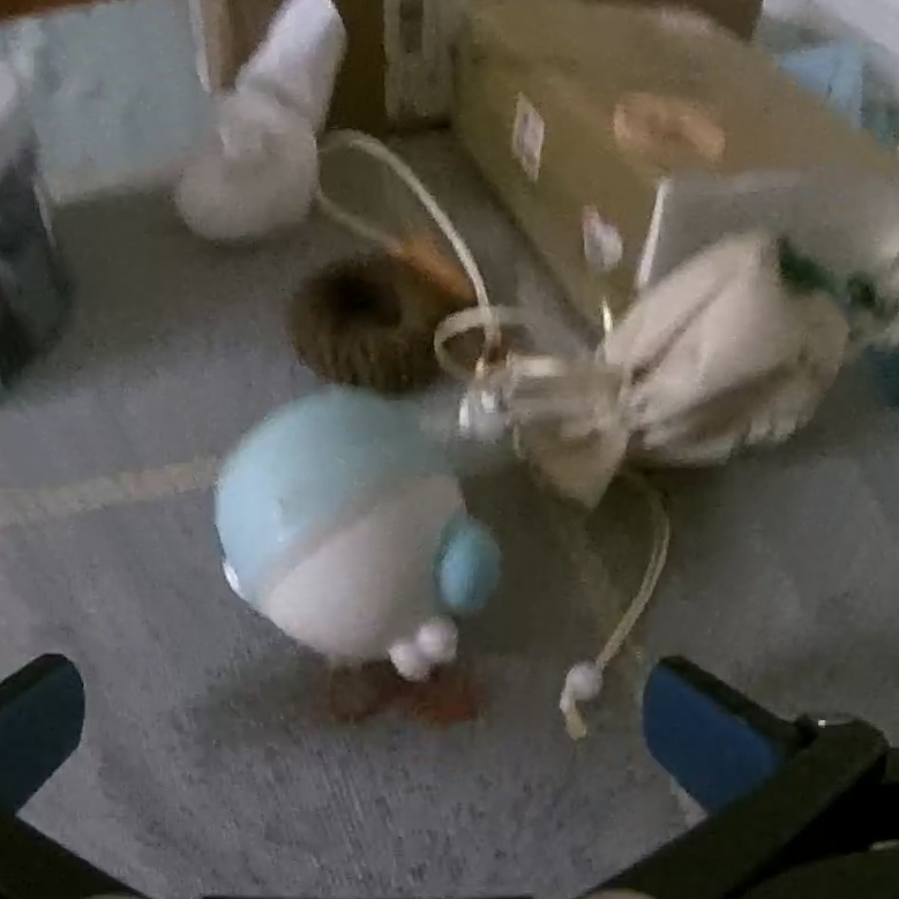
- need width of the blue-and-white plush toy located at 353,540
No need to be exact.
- 52 mm.
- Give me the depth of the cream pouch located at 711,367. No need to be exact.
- 160 mm.
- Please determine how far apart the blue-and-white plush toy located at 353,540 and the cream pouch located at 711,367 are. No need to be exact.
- 78 mm.
